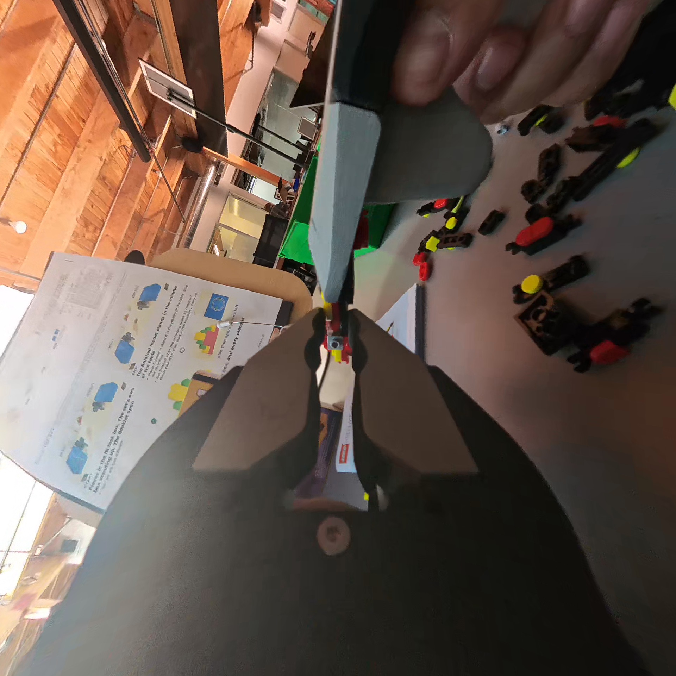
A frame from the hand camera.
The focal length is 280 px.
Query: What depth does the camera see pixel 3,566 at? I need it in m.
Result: 4.0 m
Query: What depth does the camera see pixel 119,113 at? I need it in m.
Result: 3.5 m
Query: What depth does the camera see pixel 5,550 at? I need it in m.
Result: 3.9 m
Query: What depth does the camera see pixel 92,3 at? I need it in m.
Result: 3.1 m
